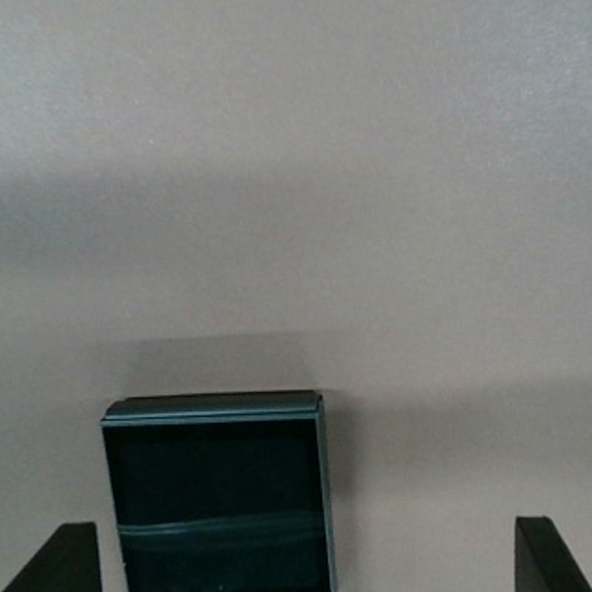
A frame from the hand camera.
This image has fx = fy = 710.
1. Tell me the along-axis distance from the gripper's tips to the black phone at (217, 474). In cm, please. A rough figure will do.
6cm
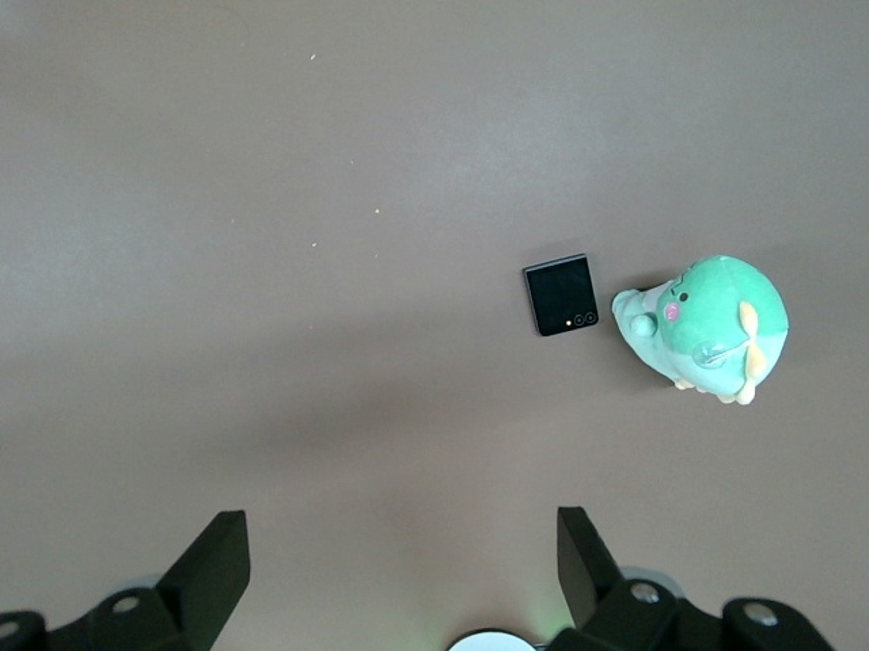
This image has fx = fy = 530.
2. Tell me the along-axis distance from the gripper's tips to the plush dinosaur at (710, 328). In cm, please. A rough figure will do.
28cm
